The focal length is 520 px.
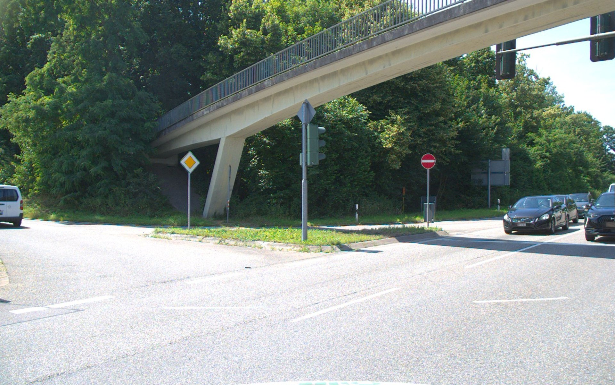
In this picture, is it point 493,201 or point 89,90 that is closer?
point 89,90

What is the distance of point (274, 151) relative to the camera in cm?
3129

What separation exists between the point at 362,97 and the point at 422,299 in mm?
29483

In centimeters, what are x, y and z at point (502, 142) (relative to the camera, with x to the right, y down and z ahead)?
(1762, -414, 4794)

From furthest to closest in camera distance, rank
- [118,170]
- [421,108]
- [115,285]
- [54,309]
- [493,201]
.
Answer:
[493,201]
[421,108]
[118,170]
[115,285]
[54,309]

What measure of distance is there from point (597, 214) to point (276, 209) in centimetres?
1700

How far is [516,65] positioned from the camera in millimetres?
17301

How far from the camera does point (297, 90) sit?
21990 millimetres

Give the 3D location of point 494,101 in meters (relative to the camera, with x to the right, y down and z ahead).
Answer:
(17.10, -7.89, 48.71)

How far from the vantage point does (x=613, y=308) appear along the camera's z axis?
6.77 metres

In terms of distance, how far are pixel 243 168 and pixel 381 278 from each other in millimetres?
25770

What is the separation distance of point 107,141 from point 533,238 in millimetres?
24072

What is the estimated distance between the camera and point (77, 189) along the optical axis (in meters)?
31.3

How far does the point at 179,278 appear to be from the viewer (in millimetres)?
10119

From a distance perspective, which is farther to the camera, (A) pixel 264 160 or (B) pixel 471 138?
(B) pixel 471 138

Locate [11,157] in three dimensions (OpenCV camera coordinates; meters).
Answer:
(-23.99, -2.45, 41.15)

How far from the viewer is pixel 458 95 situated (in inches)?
1680

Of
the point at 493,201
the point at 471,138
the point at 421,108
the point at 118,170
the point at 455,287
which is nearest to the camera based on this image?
the point at 455,287

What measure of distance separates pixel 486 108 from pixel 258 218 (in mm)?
30077

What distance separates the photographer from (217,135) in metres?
28.1

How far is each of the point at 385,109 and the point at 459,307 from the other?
3112 centimetres

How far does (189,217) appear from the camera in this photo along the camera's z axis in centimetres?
2802

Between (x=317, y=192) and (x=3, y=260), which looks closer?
(x=3, y=260)
